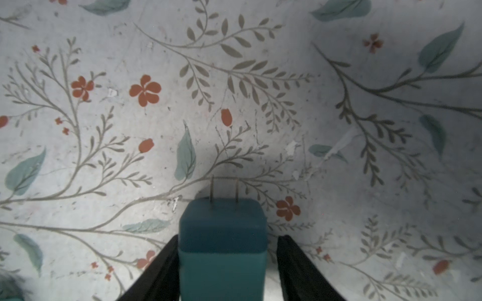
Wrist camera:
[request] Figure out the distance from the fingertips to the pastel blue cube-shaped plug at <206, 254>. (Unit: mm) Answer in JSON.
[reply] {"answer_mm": 29}
